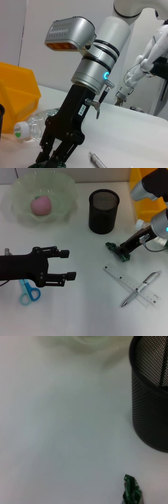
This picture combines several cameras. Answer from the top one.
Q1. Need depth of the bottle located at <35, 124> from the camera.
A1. 42.8 centimetres.

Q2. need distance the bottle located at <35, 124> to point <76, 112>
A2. 13.9 centimetres.

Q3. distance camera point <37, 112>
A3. 59.1 centimetres.

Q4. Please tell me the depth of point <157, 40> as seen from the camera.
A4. 196.4 centimetres.

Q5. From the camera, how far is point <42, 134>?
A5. 43.7 centimetres.

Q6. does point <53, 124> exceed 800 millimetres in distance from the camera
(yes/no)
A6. No.

